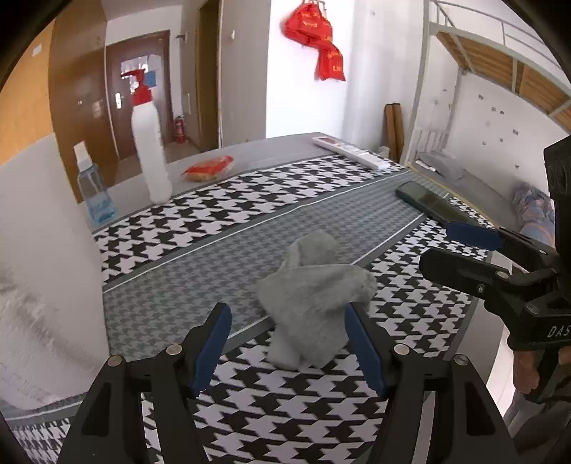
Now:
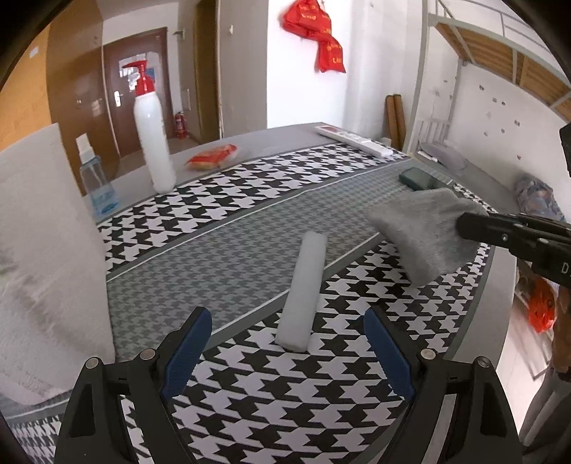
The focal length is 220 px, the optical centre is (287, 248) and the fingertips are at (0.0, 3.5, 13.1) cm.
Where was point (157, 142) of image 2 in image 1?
[154, 152]
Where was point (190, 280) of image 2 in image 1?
[183, 295]
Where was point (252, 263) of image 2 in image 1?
[245, 281]
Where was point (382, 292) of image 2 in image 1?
[373, 311]
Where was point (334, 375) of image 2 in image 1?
[323, 392]
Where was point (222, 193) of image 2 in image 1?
[218, 206]
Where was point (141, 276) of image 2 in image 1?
[137, 290]
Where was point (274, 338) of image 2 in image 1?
[265, 356]
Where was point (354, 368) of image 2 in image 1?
[342, 386]
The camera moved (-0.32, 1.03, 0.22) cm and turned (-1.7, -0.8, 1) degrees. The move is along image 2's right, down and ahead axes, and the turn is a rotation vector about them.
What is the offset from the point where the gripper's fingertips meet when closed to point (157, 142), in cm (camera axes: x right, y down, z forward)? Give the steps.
Same point in image 1: (154, 152)
Lens distortion: too large to triangulate
Depth ≈ 22.2 cm
Right of the camera ≈ -16.6 cm
Down from the camera ≈ -13.6 cm
Offset = (right, down, depth) − fingertips = (-16.6, -13.6, 22.2) − (0.0, 3.5, 13.1) = (-16.6, -17.1, 9.1) cm
If I closed now, would that point be between the fingertips? no
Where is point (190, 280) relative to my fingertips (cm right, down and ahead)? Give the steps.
Same point in image 1: (183, 295)
Lens distortion: too large to triangulate
Depth ≈ 17.2 cm
Right of the camera ≈ -8.2 cm
Down from the camera ≈ 2.7 cm
Offset = (right, down, depth) − fingertips = (-8.2, 2.7, 17.2) − (0.0, 3.5, 13.1) = (-8.2, -0.8, 4.1) cm
If I closed now, would that point be between the fingertips? no
